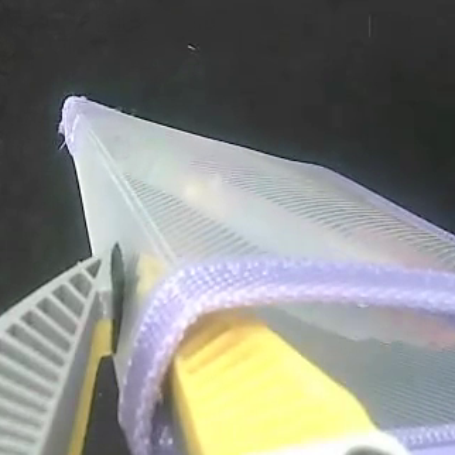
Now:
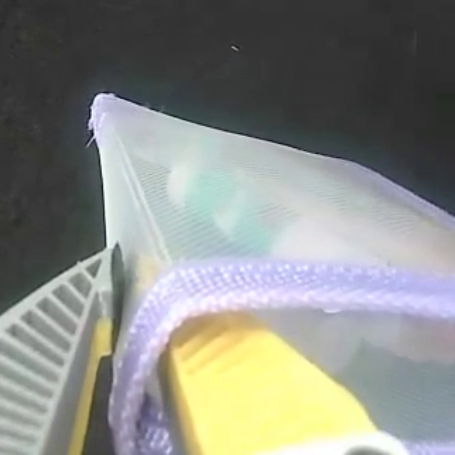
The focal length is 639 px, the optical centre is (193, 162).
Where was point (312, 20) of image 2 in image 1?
[266, 16]
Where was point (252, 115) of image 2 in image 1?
[213, 113]
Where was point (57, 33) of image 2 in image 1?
[12, 45]
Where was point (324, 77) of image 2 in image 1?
[282, 71]
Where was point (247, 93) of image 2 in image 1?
[207, 92]
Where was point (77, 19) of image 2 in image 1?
[31, 29]
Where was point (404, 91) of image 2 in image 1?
[362, 80]
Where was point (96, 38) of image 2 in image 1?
[52, 48]
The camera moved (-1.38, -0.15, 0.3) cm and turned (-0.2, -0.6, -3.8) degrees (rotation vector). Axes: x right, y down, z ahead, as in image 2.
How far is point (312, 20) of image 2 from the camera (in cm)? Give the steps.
Same point in image 1: (266, 16)
Lens distortion: small
Without the rotation = (266, 16) rotated by (0.2, 0.6, 3.8) degrees = (282, 19)
Parallax in x = 282 - 312 = -30 px
Pixels from centre = 282 - 193 = 89 px
Depth = (focal length × move right - pixels from centre × move ahead) / parallax = (639 × (-1.38) - 89 × 0.3) / (-30) = (-881.82 - 26.7) / (-30) = -908.52 / (-30) = 30.3 cm
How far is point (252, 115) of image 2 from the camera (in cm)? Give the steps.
Same point in image 1: (213, 113)
Lens distortion: small
Without the rotation = (213, 113) rotated by (0.2, 0.6, 3.8) degrees = (223, 112)
Parallax in x = 223 - 252 = -29 px
Pixels from centre = 223 - 193 = 30 px
Depth = (focal length × move right - pixels from centre × move ahead) / parallax = (639 × (-1.38) - 30 × 0.3) / (-29) = (-881.82 - 9) / (-29) = -890.82 / (-29) = 30.7 cm
